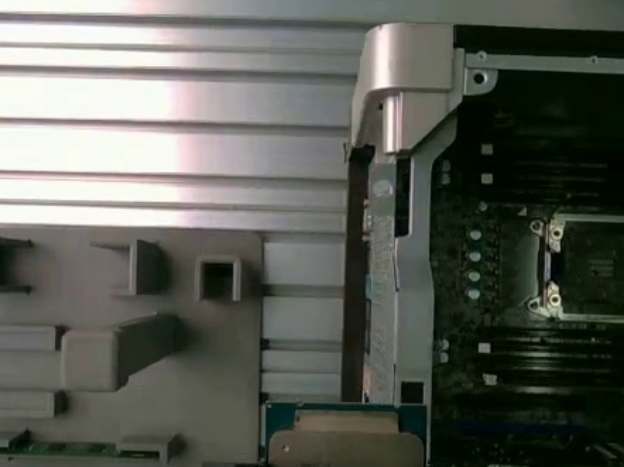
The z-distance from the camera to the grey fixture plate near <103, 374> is 26.5 cm.
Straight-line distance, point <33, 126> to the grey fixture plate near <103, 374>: 24.5 cm.
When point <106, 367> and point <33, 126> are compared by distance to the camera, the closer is point <106, 367>.
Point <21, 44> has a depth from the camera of 43.1 cm.
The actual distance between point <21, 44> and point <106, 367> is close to 29.2 cm.
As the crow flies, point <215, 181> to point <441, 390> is 22.3 cm.
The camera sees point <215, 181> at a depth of 42.1 cm.
